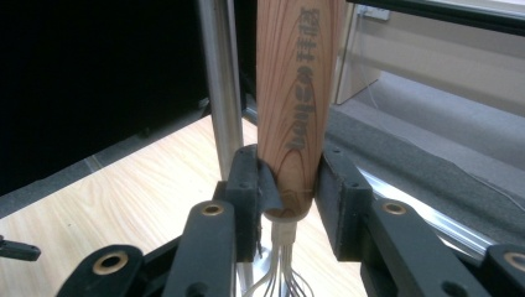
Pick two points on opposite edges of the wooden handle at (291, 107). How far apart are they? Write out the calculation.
Real span ≈ 2.2 cm
Opposite edges: (258, 107), (327, 109)
Apparent span = √((327 - 258)² + (109 - 107)²) = 69 px
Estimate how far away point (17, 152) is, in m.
0.926
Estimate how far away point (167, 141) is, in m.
0.580
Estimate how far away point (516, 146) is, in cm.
136.7
